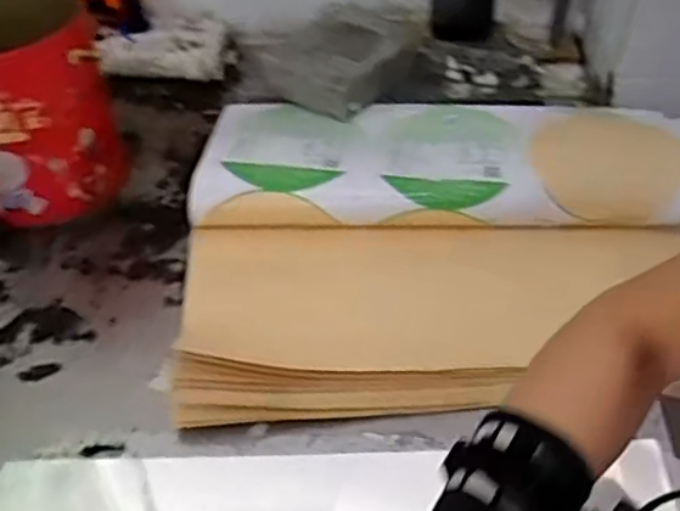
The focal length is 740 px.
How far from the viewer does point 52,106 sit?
709 mm

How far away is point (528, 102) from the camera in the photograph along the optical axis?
2.767 feet

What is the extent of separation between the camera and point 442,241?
0.72 meters

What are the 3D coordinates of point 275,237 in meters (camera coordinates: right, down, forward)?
(-0.062, -0.016, 0.729)

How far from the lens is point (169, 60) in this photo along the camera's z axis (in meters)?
0.95

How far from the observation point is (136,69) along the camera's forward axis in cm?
97.1

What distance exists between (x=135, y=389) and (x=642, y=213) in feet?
1.69

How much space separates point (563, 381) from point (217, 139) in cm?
47.8

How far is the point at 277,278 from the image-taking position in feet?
2.27

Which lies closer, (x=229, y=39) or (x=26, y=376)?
(x=26, y=376)

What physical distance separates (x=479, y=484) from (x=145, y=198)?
55.8 centimetres

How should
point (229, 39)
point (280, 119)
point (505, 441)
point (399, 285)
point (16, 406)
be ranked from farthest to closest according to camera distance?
point (229, 39) > point (280, 119) > point (399, 285) > point (16, 406) > point (505, 441)

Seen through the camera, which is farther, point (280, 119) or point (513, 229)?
point (280, 119)

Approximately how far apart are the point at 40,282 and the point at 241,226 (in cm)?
19.5

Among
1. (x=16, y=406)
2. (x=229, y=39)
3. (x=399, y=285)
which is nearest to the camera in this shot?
(x=16, y=406)

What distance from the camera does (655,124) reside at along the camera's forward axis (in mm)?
787

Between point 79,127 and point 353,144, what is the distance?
264 mm

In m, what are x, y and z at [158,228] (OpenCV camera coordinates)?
(-0.182, -0.027, 0.771)

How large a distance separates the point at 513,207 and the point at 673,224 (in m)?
0.17

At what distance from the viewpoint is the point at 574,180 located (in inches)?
29.78

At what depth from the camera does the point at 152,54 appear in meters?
0.96

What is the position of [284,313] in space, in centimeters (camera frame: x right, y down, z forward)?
(-5.1, 5.4, 68.4)

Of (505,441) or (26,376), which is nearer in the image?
(505,441)
